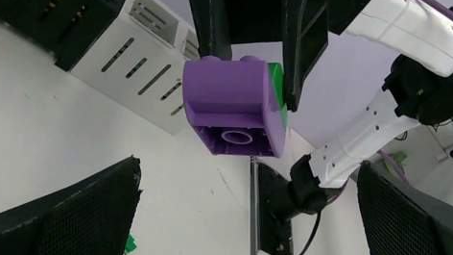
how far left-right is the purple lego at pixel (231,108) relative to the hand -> 0.005m to the left
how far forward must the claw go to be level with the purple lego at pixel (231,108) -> 0.011m
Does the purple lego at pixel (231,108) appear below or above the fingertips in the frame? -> above
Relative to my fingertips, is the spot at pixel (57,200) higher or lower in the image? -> lower
